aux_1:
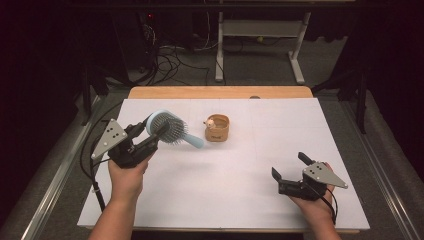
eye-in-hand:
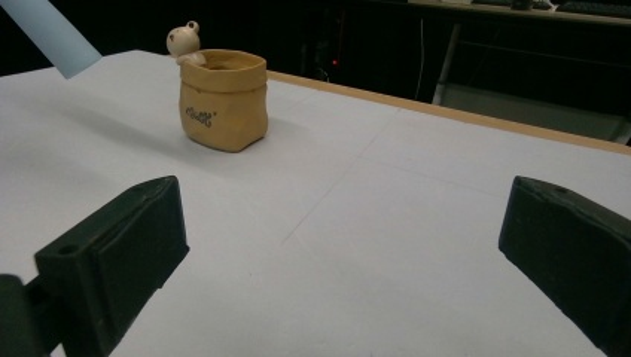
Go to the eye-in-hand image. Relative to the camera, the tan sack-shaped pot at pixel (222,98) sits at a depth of 275 mm.
